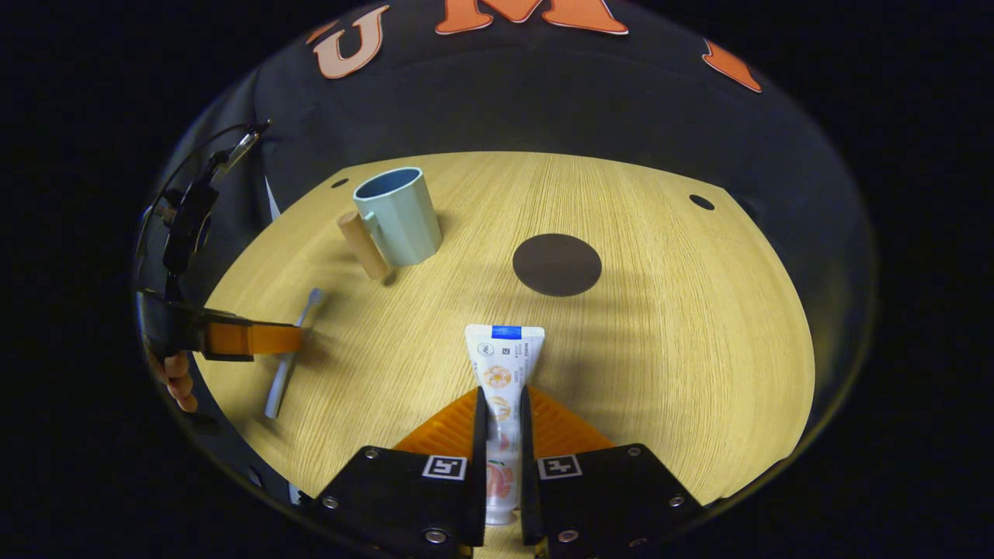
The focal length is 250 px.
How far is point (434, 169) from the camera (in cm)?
47.2
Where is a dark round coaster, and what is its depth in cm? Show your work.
Position in the image: (557, 262)
Endpoints: (513, 265), (601, 265)
Apparent size = 601 - 513 = 88 px
True size ~ 9.5 cm
Depth = focal length * true size / apparent size = 250 * 9.5 / 88 = 27.0 cm
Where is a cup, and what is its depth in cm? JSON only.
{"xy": [391, 226], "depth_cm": 22.8}
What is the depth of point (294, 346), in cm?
19.2
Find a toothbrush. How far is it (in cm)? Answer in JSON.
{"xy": [315, 296], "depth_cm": 25.8}
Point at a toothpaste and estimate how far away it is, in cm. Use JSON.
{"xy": [505, 346], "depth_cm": 14.2}
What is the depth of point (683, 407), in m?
0.141
